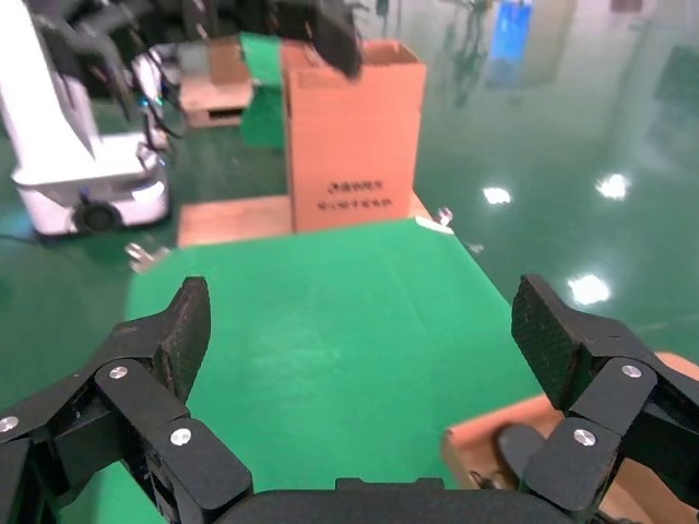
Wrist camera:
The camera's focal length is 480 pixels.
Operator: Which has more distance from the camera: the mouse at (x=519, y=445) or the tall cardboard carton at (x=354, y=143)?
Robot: the tall cardboard carton
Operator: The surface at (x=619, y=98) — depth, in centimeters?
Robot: approximately 268.3 cm
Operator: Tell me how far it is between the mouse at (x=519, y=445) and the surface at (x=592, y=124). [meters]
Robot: approximately 2.314 m
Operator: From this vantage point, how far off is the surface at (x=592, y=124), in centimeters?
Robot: approximately 239.1 cm
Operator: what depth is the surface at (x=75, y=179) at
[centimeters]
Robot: approximately 183.4 cm
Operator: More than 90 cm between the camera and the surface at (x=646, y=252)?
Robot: yep
